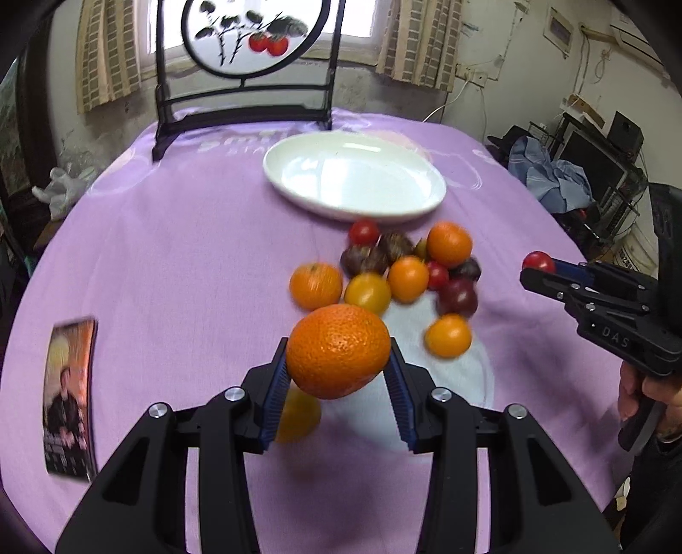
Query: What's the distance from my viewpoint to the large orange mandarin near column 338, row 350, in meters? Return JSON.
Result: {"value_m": 0.090}
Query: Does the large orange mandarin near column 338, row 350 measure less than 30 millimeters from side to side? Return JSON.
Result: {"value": false}
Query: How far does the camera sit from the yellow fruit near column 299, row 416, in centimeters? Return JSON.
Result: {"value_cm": 13.5}
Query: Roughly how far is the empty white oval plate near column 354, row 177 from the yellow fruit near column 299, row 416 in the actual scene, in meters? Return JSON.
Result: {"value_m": 0.324}
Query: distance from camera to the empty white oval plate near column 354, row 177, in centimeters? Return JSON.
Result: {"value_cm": 36.1}
